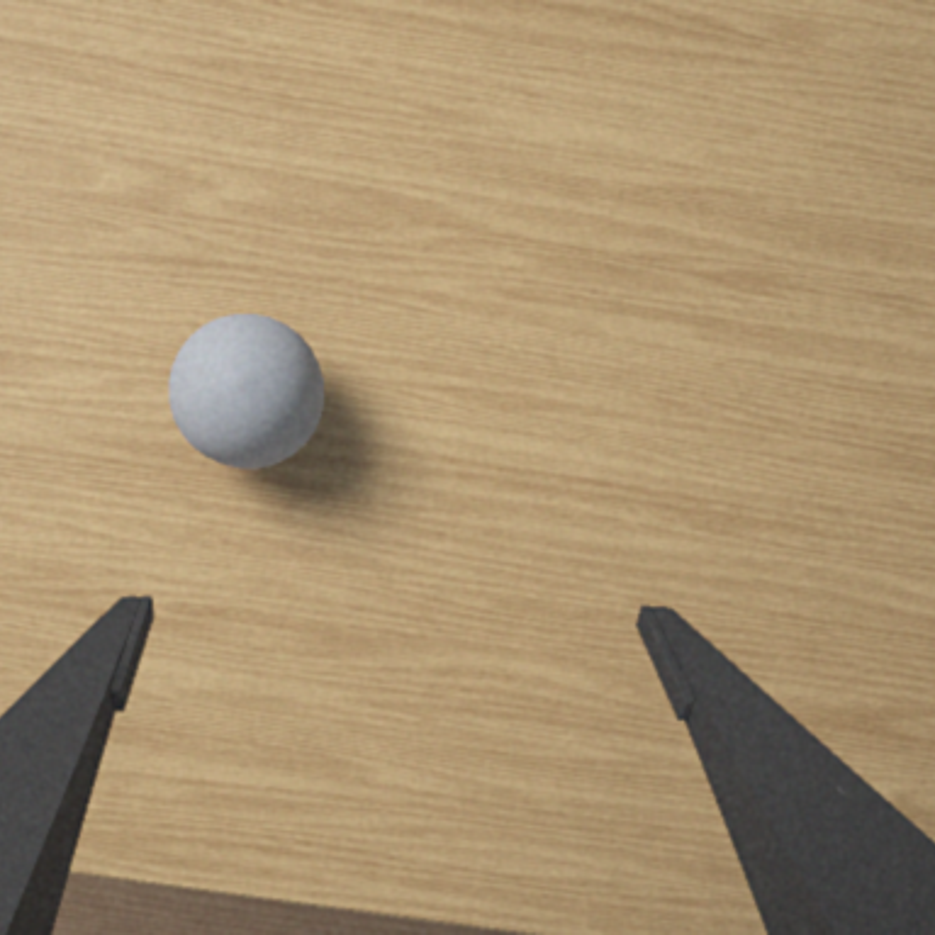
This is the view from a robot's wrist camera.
| the ball L/R of the jaws | left |
| fingertips to the surface at (736, 471) | 26.2 centimeters |
| jaw tip to the surface at (32, 154) distance | 29.6 centimeters |
| the ball camera depth | 28.8 centimeters |
